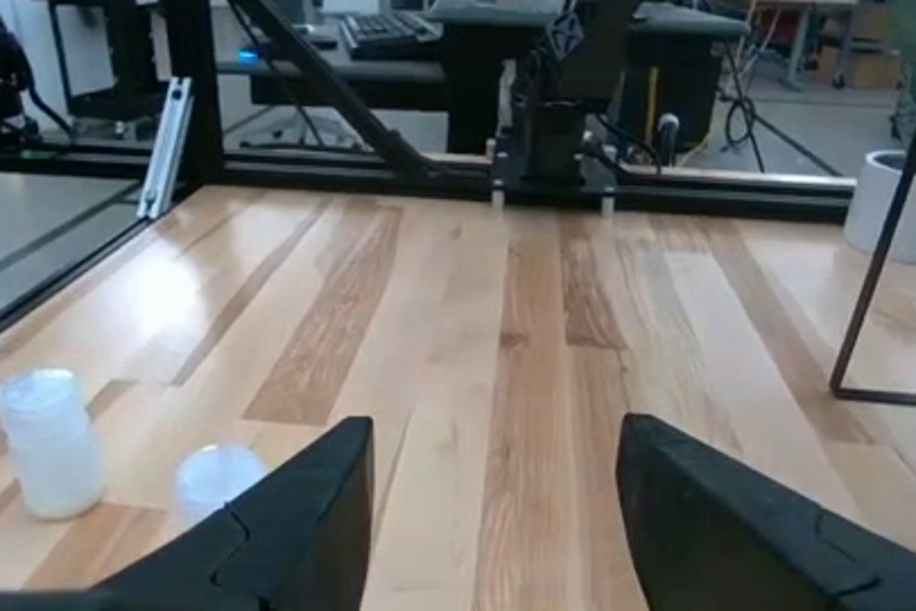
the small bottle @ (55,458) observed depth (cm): 31.0
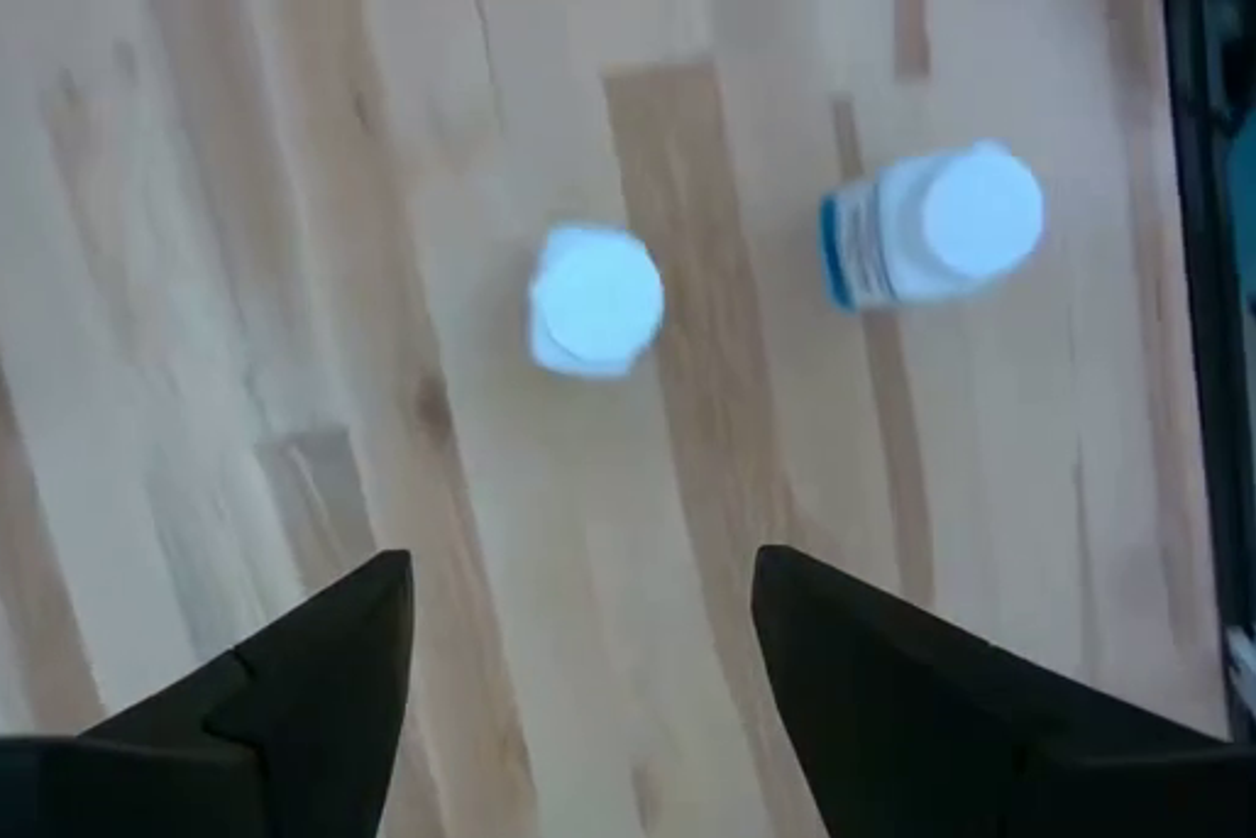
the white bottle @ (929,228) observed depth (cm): 25.0
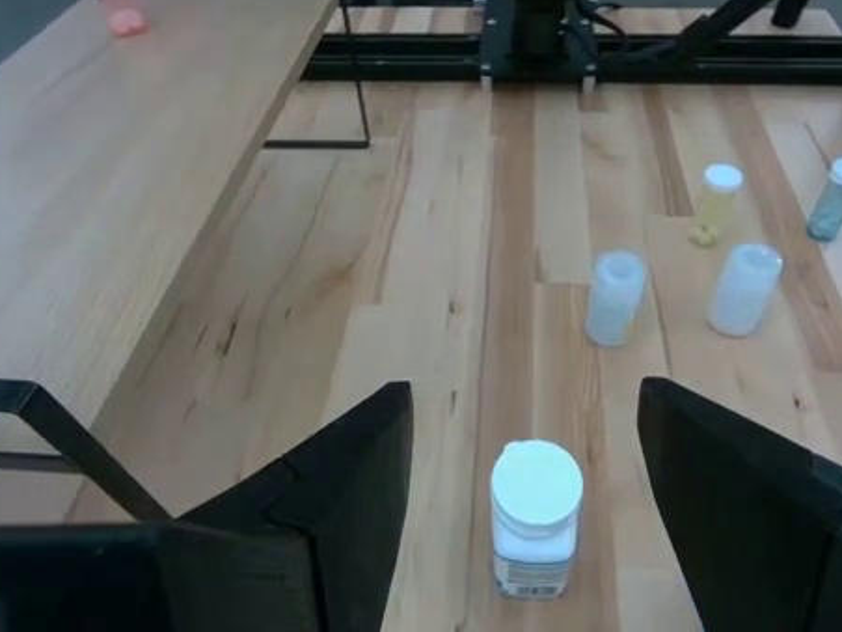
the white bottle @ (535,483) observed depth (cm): 25.7
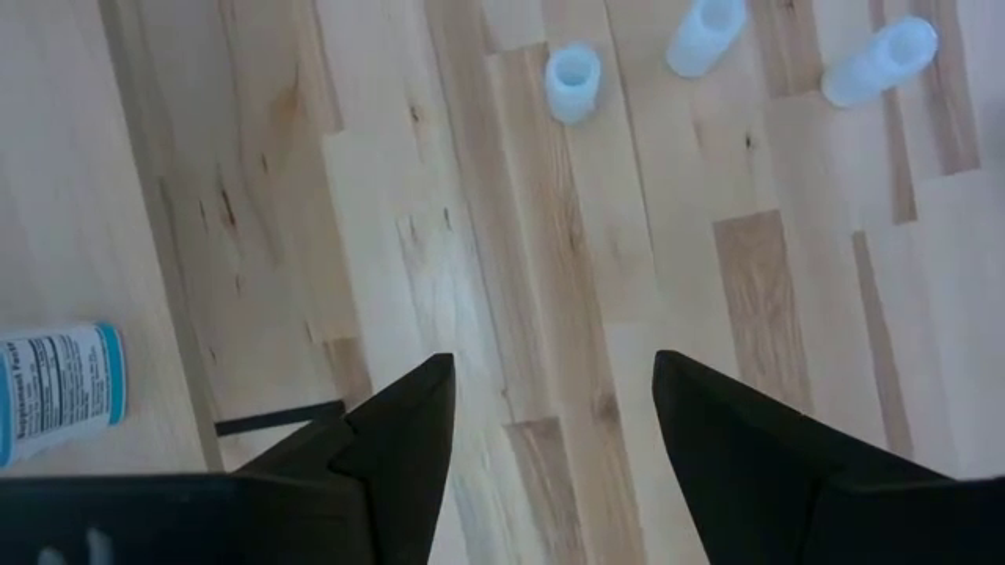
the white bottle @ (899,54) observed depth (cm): 28.2
